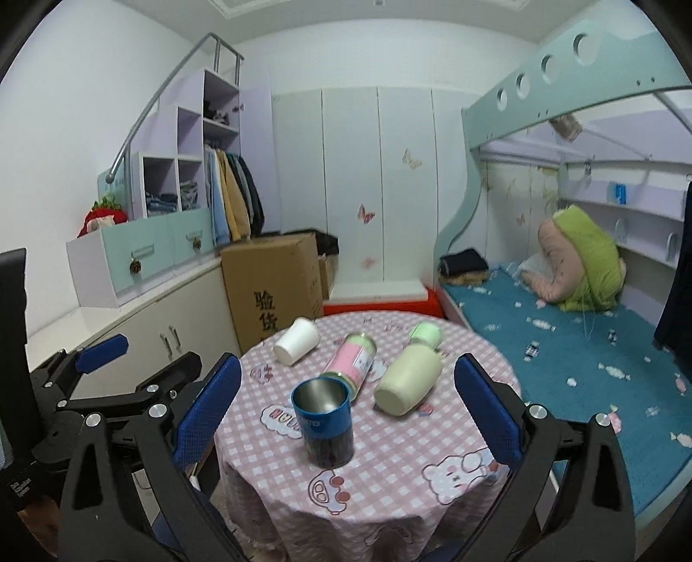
sensor-to-cardboard box seen at (273, 285) distance:
1248mm.
the bed seen at (562, 346) z distance from camera:
825mm.
estimated depth of the white paper cup seen at (296, 347):
512mm.
pixel (390, 495) camera range:
232mm.
extra depth of the green cap seen at (427, 333) over the pink tin seen at (351, 363):
85mm.
